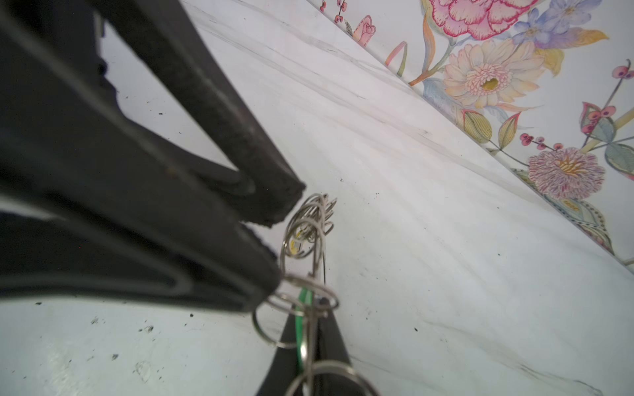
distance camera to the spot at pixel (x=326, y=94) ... 372 millimeters
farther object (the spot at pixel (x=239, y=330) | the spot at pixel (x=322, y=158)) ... The spot at pixel (x=322, y=158)
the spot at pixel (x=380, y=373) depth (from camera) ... 191 millimeters
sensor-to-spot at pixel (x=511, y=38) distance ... 343 millimeters
